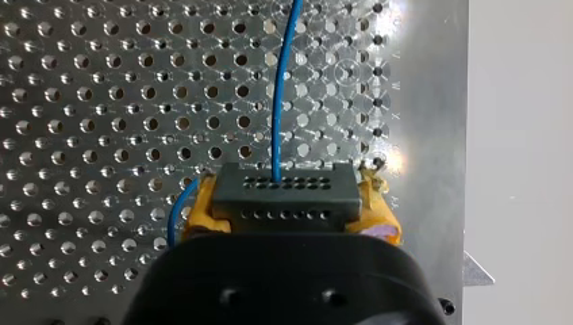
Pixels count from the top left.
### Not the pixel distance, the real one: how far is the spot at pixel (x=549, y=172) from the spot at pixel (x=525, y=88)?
It's about 70 millimeters.

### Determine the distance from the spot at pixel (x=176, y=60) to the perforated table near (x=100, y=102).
Somewhere around 57 millimeters.

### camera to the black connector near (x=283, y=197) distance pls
About 121 millimeters from the camera.

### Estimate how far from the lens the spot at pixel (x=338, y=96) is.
I'd say 285 millimeters.

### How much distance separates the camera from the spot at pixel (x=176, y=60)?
Somewhere near 270 millimeters.

